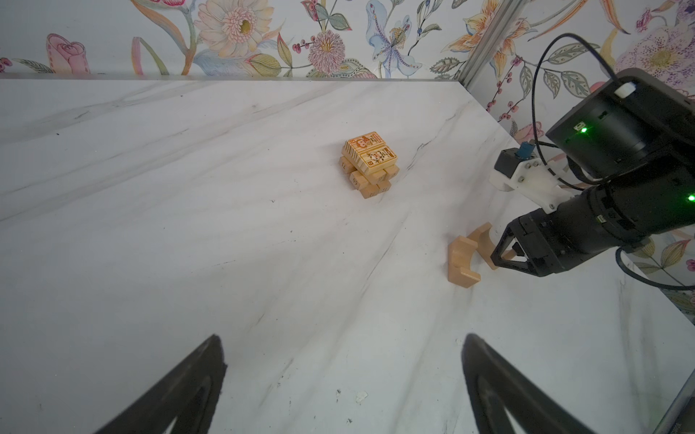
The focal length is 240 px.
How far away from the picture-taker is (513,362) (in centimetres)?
30.5

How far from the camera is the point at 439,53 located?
0.689 m

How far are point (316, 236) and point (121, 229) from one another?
0.224m

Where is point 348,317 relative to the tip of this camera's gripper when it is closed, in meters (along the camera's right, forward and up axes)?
(0.006, 0.193, -0.066)

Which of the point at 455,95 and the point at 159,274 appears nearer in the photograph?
the point at 159,274

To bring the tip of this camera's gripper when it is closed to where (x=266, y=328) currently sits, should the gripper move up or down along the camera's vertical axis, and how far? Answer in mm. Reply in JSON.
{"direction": "down", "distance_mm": 67}

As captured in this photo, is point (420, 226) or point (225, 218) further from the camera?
point (420, 226)

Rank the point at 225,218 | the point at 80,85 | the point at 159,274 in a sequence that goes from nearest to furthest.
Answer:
the point at 159,274 → the point at 225,218 → the point at 80,85

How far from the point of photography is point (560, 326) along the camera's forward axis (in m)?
0.350

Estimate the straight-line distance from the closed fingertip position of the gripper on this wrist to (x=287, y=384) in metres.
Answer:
0.189

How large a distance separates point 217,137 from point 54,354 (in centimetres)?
28.9

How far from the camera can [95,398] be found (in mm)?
203

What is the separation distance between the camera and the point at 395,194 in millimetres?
412

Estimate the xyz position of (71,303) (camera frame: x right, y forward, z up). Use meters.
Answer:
(-0.259, 0.232, -0.084)

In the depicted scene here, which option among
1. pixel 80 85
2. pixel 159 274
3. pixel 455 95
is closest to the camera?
pixel 159 274

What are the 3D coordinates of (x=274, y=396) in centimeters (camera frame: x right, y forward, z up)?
(-6.6, 23.1, -16.5)

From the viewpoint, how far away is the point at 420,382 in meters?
0.268

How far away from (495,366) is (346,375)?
0.218 metres

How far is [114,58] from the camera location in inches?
16.50

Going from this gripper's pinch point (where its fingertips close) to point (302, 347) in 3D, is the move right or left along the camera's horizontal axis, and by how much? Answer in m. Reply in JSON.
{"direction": "left", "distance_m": 0.043}

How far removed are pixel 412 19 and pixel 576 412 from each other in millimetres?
732

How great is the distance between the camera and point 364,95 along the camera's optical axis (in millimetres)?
557

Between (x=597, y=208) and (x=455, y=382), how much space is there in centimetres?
22.3

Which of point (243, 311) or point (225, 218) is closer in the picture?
point (243, 311)

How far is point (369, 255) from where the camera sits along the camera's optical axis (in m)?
0.339

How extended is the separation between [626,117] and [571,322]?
0.965 ft

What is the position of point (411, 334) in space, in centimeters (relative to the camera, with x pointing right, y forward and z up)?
(8.1, 29.4, -14.0)
